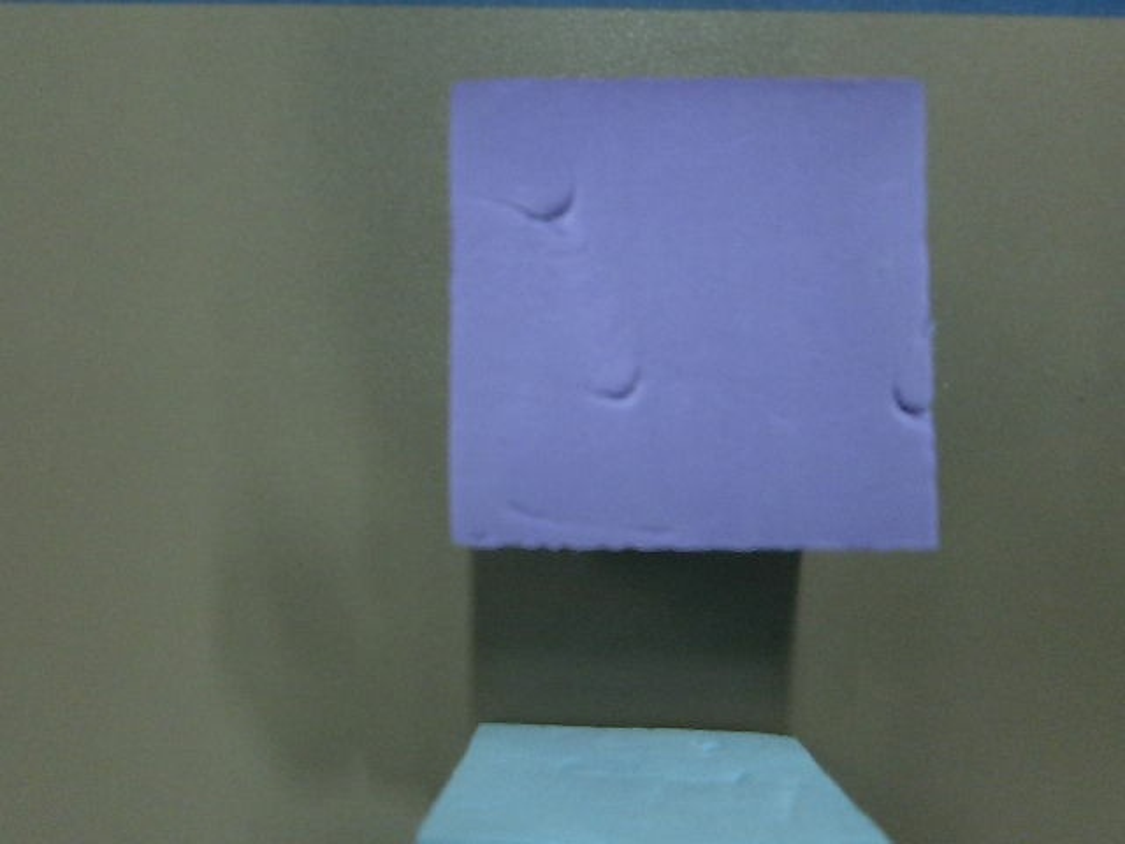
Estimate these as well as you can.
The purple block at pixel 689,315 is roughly 2.4 in across.
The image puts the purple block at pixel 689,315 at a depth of 4.0 in.
